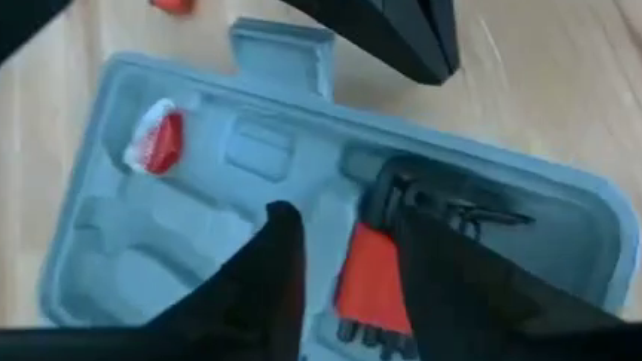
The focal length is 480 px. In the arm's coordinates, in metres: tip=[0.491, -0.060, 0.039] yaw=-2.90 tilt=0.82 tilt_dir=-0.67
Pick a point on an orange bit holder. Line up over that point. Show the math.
Orange bit holder: pixel (373, 280)
Where the gripper would land: (429, 240)
Error right in the picture: about -0.011 m
Error up in the picture: about -0.012 m
Picture right, in the arm's axes = (cos(yaw), sin(yaw)) = (cos(-2.90), sin(-2.90)) = (-0.971, -0.239)
Picture up, in the arm's axes = (-sin(yaw), cos(yaw)) = (0.239, -0.971)
Move = error right * picture right + error up * picture up = -0.011 * (-0.971, -0.239) + (-0.012) * (0.239, -0.971) = (0.008, 0.014) m
New position = tip + move = (0.491, -0.060) + (0.008, 0.014) = (0.499, -0.046) m
Length of the move = sqrt(0.008^2 + 0.014^2) = 0.016 m
Lined up before the move (within 0.02 m)? 0.016 < 0.02, so yes
